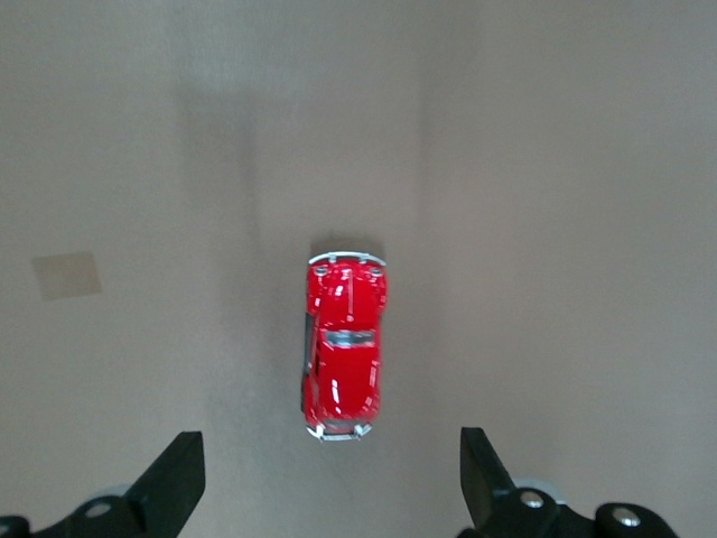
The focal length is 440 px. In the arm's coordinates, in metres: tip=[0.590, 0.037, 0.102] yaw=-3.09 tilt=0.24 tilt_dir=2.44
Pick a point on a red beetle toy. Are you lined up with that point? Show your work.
Red beetle toy: pixel (343, 348)
Going straight down, the gripper lands at: (319, 361)
Error right in the picture ≈ 0.013 m
Error up in the picture ≈ 0.007 m
Picture right, in the arm's axes = (cos(yaw), sin(yaw)) = (cos(-3.09), sin(-3.09)) = (-0.999, -0.052)
Picture up, in the arm's axes = (-sin(yaw), cos(yaw)) = (0.052, -0.999)
Move = error right * picture right + error up * picture up = 0.013 * (-0.999, -0.052) + 0.007 * (0.052, -0.999) = (-0.013, -0.008) m
New position = tip + move = (0.590, 0.037) + (-0.013, -0.008) = (0.577, 0.029) m
Distance to move = sqrt((-0.013)^2 + (-0.008)^2) = 0.015 m
Lined up (within 0.02 m)? 0.015 < 0.02, so yes
